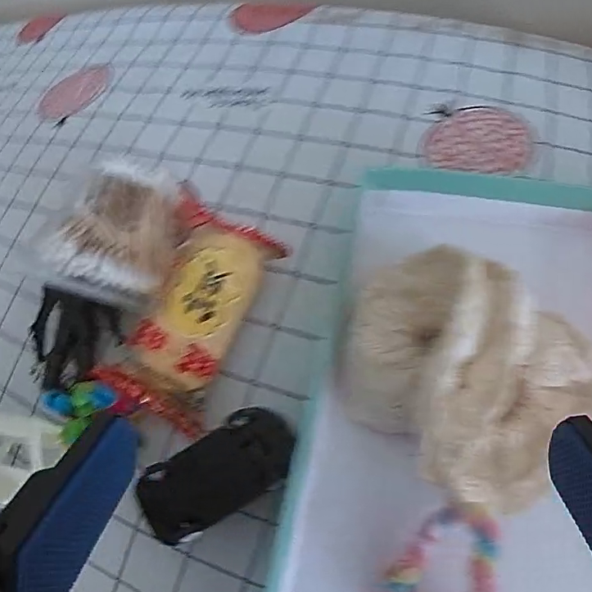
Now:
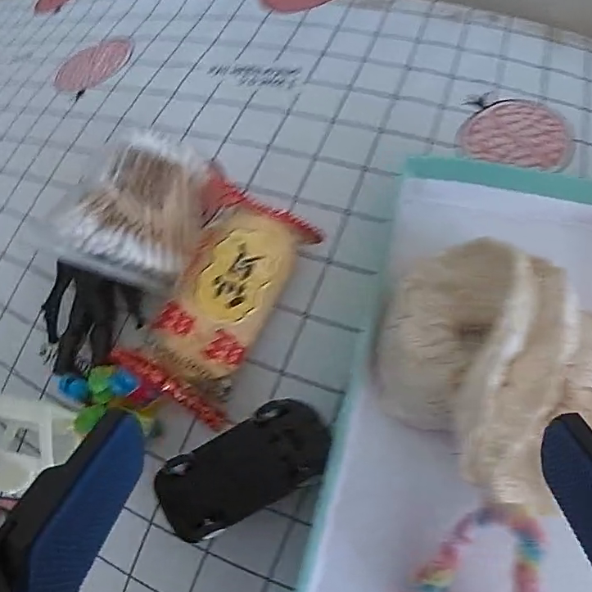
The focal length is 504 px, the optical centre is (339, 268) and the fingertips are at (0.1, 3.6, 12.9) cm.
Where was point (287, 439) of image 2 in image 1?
[257, 444]
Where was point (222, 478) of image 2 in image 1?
[198, 484]
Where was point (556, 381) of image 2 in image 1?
[509, 382]
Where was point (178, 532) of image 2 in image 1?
[159, 536]
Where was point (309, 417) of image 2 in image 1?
[275, 423]
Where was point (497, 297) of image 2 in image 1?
[448, 302]
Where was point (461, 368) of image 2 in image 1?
[418, 372]
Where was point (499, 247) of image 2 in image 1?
[454, 253]
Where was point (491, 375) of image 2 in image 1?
[443, 378]
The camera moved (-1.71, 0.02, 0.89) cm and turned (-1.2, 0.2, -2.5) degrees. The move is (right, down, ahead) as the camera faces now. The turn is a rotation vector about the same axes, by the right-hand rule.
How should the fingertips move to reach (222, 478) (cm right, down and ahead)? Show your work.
In image 1: (198, 484)
Lens distortion: too large to triangulate
Depth by eye: about 17.6 cm
Right of the camera: about -4.4 cm
Down from the camera: about 8.0 cm
From the fingertips = (right, down, depth) - fingertips = (-4.4, 8.0, 17.6) - (0.1, 3.6, 12.9) = (-4.5, 4.4, 4.7) cm
Between the fingers? no
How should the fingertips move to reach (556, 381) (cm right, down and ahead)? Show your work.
In image 1: (509, 382)
Lens distortion: too large to triangulate
Depth by eye: about 15.9 cm
Right of the camera: about 7.5 cm
Down from the camera: about 3.9 cm
From the fingertips = (right, down, depth) - fingertips = (7.5, 3.9, 15.9) - (0.1, 3.6, 12.9) = (7.4, 0.3, 3.0) cm
Between the fingers? no
